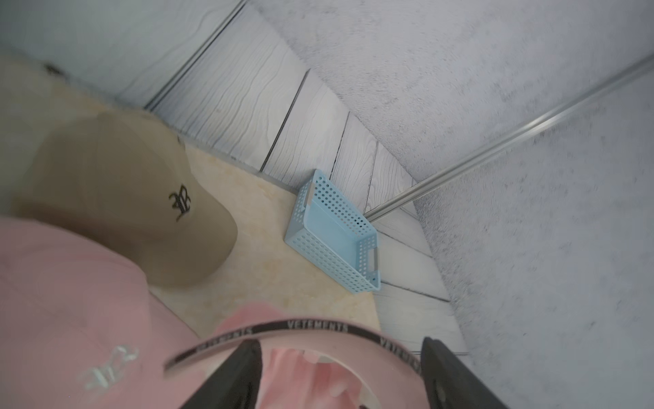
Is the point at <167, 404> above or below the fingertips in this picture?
below

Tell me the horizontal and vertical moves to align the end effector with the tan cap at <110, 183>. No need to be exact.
left: 9 in and up: 0 in

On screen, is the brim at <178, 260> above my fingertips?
yes

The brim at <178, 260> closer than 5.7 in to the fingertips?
no

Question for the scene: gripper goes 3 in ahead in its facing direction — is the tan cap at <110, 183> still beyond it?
yes

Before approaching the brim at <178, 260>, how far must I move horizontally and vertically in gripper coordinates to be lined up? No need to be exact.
left: 9 in and down: 4 in

